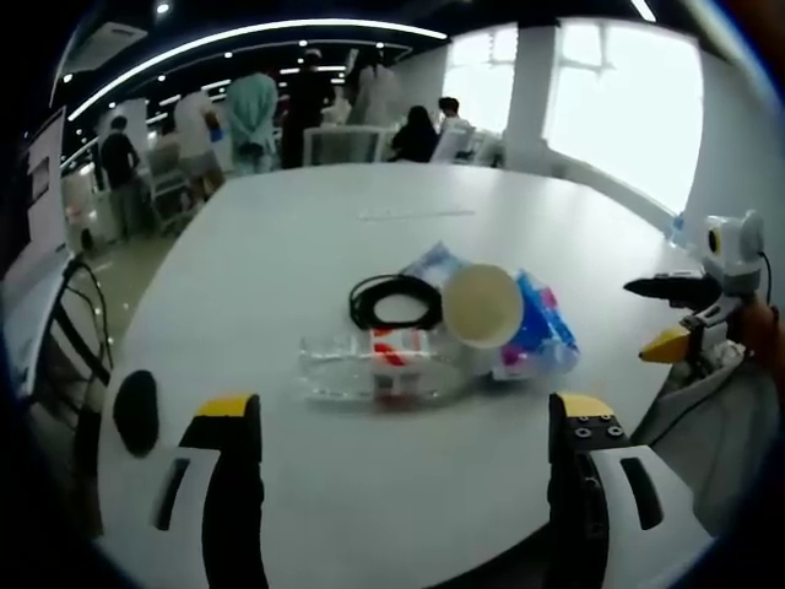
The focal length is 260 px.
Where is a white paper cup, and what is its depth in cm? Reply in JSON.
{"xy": [480, 306], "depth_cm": 20.8}
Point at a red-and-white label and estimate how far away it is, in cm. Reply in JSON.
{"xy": [375, 366], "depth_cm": 19.5}
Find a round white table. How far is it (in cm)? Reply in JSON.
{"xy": [282, 244], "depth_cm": 42.7}
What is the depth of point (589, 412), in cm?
7.2
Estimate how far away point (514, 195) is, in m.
0.839
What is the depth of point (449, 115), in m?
2.271
